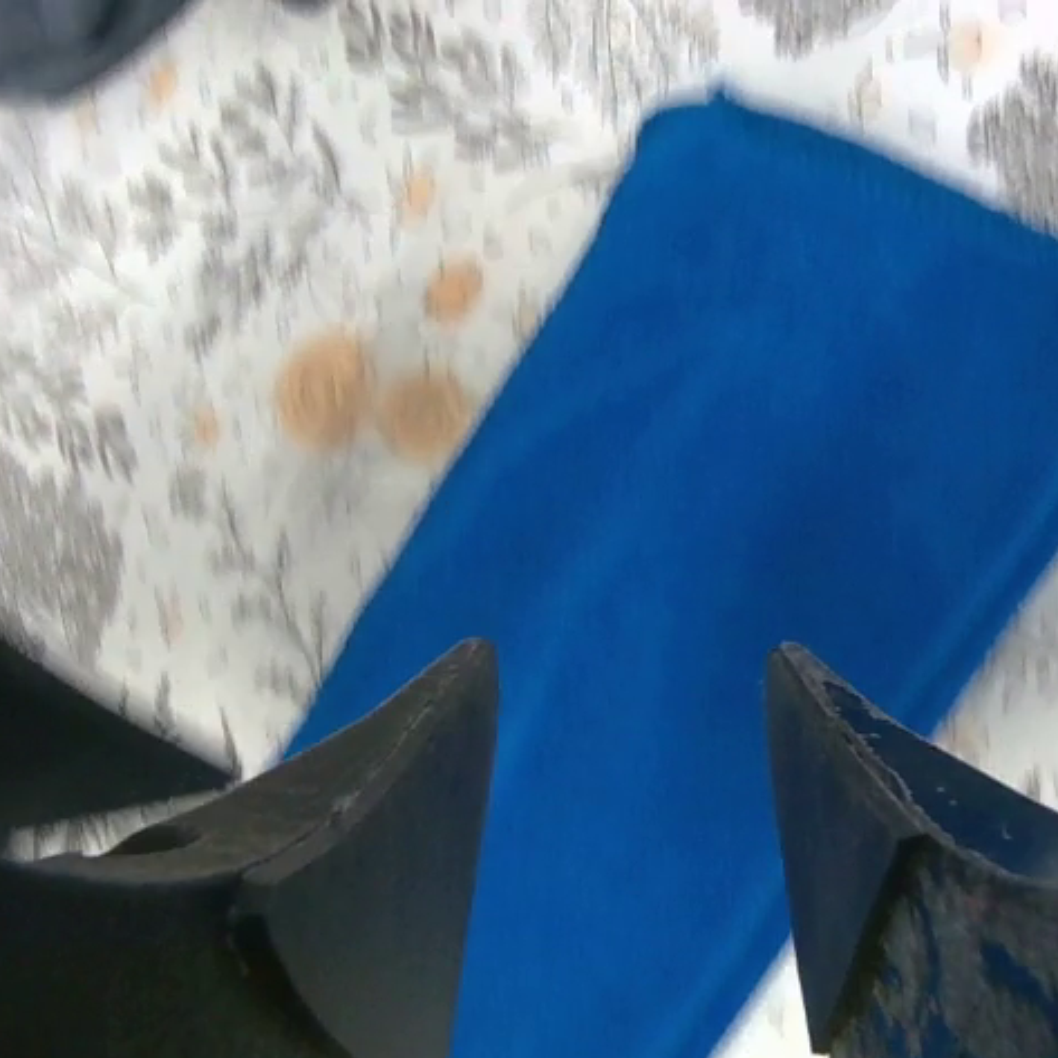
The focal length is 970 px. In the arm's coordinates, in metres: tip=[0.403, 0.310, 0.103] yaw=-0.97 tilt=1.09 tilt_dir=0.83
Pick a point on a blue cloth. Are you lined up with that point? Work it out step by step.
Blue cloth: at (817, 412)
Going straight down, the gripper lands at: (787, 679)
Error right in the picture: about 0.009 m
Error up in the picture: about 0.066 m
Picture right, in the arm's axes = (cos(yaw), sin(yaw)) = (cos(-0.97), sin(-0.97)) = (0.565, -0.825)
Picture up, in the arm's axes = (-sin(yaw), cos(yaw)) = (0.825, 0.565)
Move = error right * picture right + error up * picture up = 0.009 * (0.565, -0.825) + 0.066 * (0.825, 0.565) = (0.060, 0.030) m
New position = tip + move = (0.403, 0.310) + (0.060, 0.030) = (0.463, 0.340) m
Length of the move = sqrt(0.060^2 + 0.030^2) = 0.067 m
Lined up (within 0.02 m)? 0.067 >= 0.02, so no
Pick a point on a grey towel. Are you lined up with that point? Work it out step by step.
Grey towel: at (1, 45)
Going straight down, the gripper lands at: (787, 679)
Error right in the picture: about -0.294 m
Error up in the picture: about 0.243 m
Picture right, in the arm's axes = (cos(yaw), sin(yaw)) = (cos(-0.97), sin(-0.97)) = (0.565, -0.825)
Picture up, in the arm's axes = (-sin(yaw), cos(yaw)) = (0.825, 0.565)
Move = error right * picture right + error up * picture up = -0.294 * (0.565, -0.825) + 0.243 * (0.825, 0.565) = (0.034, 0.380) m
New position = tip + move = (0.403, 0.310) + (0.034, 0.380) = (0.437, 0.690) m
Length of the move = sqrt(0.034^2 + 0.380^2) = 0.382 m
Lined up (within 0.02 m)? 0.382 >= 0.02, so no
